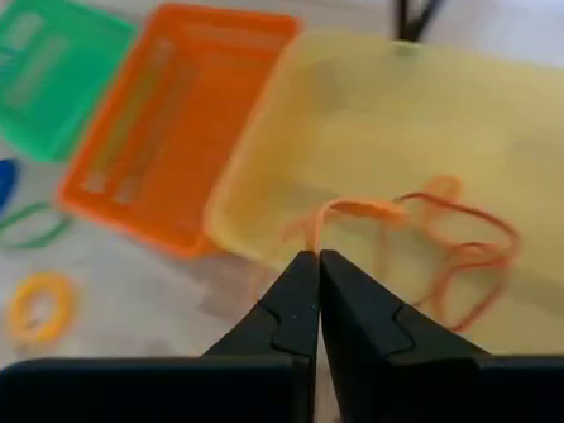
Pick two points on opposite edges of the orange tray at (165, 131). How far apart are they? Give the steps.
Actual size ≈ 14.9 cm
Edges: (131, 233), (217, 9)
Size in the image = √((217 − 131)² + (233 − 9)²) = 240 px
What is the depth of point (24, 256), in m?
0.318
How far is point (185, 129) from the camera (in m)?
0.305
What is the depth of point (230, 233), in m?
0.217
